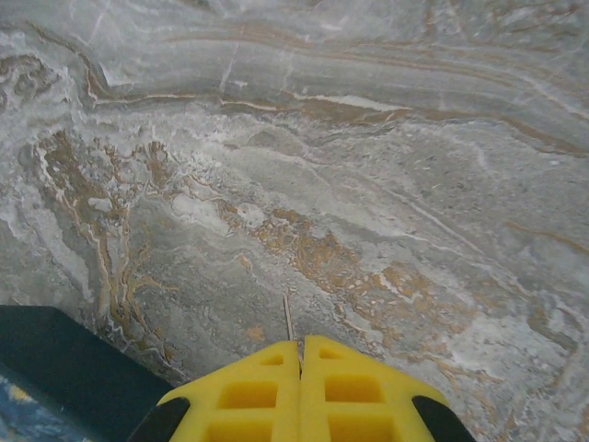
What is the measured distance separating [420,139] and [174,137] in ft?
0.492

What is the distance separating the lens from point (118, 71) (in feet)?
0.794

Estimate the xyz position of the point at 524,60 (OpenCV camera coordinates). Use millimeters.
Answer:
(140, -99, 218)

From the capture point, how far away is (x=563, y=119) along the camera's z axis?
0.206m

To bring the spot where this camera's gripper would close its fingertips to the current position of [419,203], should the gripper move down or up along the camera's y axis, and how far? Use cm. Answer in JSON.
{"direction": "up", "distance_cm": 4.6}

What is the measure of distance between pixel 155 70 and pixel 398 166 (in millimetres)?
171

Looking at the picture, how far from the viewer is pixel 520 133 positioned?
0.676 ft

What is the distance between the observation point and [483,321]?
0.598 ft

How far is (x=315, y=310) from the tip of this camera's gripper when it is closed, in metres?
0.099

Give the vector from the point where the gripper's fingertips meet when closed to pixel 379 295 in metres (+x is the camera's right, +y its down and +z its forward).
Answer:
(0.043, 0.004, 0.097)

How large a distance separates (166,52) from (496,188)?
8.90 inches

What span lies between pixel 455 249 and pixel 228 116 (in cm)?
15.5

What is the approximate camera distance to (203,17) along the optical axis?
9.75 inches

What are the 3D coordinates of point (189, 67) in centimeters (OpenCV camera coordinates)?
(-7.1, -10.2, 23.8)

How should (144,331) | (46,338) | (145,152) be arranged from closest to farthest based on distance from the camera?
(46,338)
(144,331)
(145,152)

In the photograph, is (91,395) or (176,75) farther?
(176,75)

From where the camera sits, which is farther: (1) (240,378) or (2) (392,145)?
(2) (392,145)

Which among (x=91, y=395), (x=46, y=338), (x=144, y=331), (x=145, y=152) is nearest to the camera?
(x=91, y=395)

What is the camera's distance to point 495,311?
183mm

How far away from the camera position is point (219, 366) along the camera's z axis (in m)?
0.188

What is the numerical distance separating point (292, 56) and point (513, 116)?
0.461 ft

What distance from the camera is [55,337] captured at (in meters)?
0.168

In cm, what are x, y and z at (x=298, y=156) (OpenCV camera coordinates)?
(0.2, -3.9, 21.4)

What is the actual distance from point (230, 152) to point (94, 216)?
0.298 ft

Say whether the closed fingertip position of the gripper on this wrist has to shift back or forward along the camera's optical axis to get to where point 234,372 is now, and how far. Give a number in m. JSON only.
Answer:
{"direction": "back", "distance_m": 0.020}

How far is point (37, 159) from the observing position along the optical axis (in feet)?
0.752

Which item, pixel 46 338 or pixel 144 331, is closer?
pixel 46 338
